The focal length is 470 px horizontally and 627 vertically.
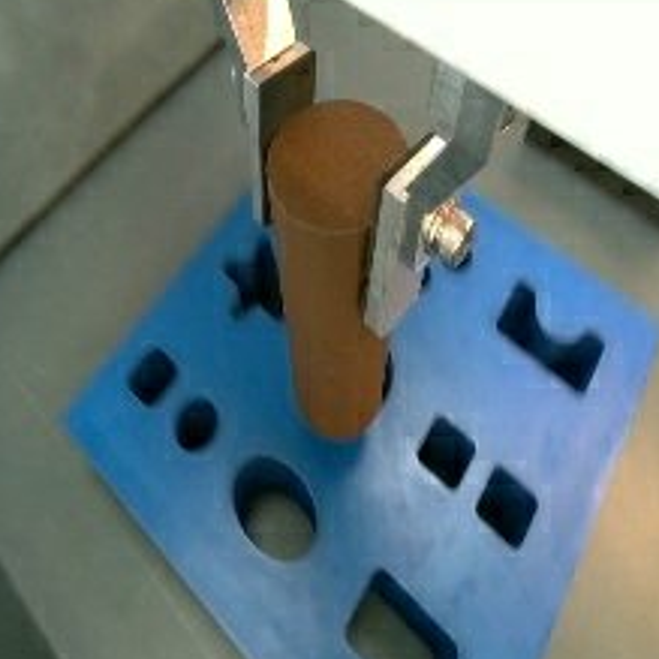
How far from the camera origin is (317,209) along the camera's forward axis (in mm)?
129

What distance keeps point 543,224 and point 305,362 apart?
0.240 m

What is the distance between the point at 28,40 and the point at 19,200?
8.6cm

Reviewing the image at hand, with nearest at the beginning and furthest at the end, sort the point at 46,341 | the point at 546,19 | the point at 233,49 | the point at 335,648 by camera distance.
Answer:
the point at 546,19 → the point at 233,49 → the point at 335,648 → the point at 46,341

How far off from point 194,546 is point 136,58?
0.310m

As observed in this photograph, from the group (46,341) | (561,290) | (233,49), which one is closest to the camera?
(233,49)

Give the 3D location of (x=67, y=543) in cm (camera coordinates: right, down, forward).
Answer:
(-14.8, 9.1, 25.4)

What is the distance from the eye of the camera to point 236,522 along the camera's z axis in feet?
0.701

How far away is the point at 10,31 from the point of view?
0.320m

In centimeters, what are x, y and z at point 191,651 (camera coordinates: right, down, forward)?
(-7.1, 12.4, 23.4)

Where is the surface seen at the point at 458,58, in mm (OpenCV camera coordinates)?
(21, -33, 78)

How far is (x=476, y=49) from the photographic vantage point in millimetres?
75

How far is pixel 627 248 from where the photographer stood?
0.337 m

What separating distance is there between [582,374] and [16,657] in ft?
1.013

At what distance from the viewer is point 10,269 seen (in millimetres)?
327

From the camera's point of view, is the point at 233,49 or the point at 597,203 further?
the point at 597,203

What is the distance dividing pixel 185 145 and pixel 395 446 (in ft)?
0.853

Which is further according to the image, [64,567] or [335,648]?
[64,567]

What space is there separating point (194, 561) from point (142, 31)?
326mm

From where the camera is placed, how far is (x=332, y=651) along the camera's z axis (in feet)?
0.639

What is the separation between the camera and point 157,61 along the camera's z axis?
39.1cm

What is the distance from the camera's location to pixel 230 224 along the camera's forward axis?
27.8cm

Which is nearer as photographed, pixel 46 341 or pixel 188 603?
pixel 188 603
